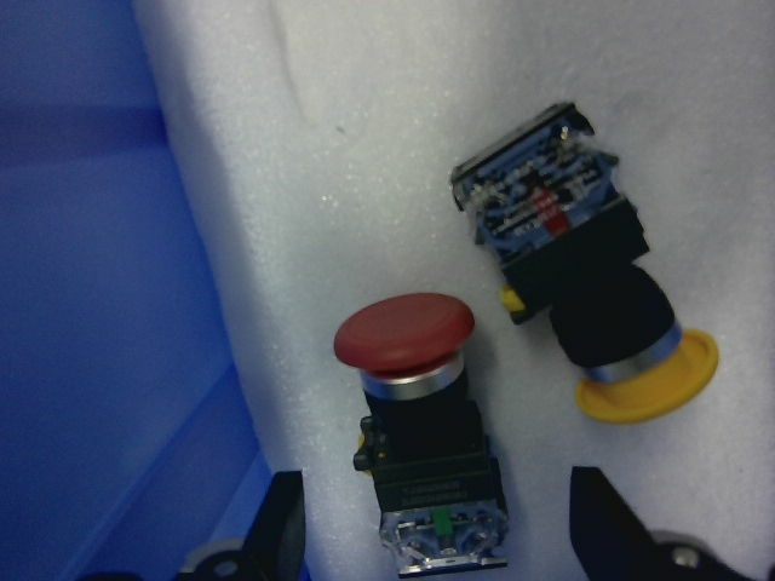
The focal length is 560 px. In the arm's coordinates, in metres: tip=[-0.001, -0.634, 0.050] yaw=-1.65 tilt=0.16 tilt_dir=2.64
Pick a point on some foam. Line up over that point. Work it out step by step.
Foam: at (323, 118)
Going straight down, the gripper lands at: (434, 466)
Offset right in the picture ≈ -0.033 m
Offset up in the picture ≈ 0.106 m
Picture right, in the arm's axes = (cos(yaw), sin(yaw)) = (cos(-1.65), sin(-1.65)) = (-0.079, -0.997)
Picture up, in the arm's axes = (-sin(yaw), cos(yaw)) = (0.997, -0.079)
Move = offset right · picture right + offset up · picture up = -0.033 · (-0.079, -0.997) + 0.106 · (0.997, -0.079) = (0.108, 0.025) m
New position = tip + move = (-0.001, -0.634) + (0.108, 0.025) = (0.107, -0.609) m
Distance to move = √(0.108² + 0.025²) = 0.111 m
Lined up already (within 0.02 m)? 0.111 ≥ 0.02, so no
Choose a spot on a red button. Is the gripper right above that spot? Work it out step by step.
Red button: at (407, 333)
Going straight down, the gripper lands at: (434, 466)
Offset right in the picture ≈ -0.007 m
Offset up in the picture ≈ 0.044 m
Picture right, in the arm's axes = (cos(yaw), sin(yaw)) = (cos(-1.65), sin(-1.65)) = (-0.079, -0.997)
Picture up, in the arm's axes = (-sin(yaw), cos(yaw)) = (0.997, -0.079)
Move = offset right · picture right + offset up · picture up = -0.007 · (-0.079, -0.997) + 0.044 · (0.997, -0.079) = (0.044, 0.004) m
New position = tip + move = (-0.001, -0.634) + (0.044, 0.004) = (0.043, -0.630) m
Distance to move = √(0.044² + 0.004²) = 0.044 m
Lined up (within 0.02 m)? 0.044 ≥ 0.02, so no
